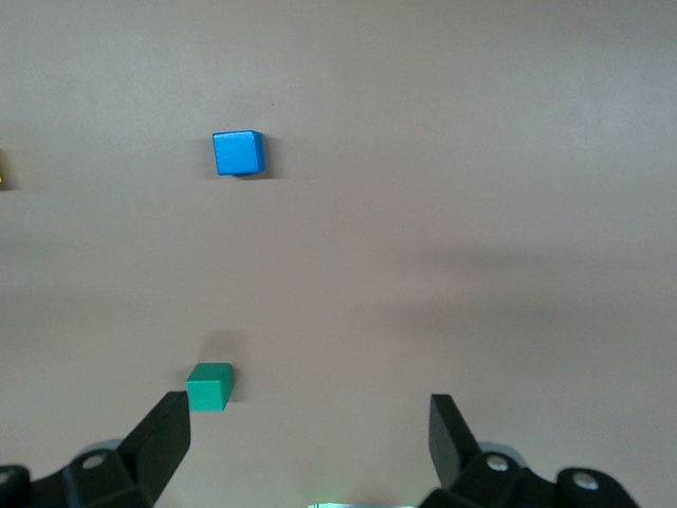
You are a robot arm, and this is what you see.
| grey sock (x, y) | not found |
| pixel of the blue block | x=238, y=152 |
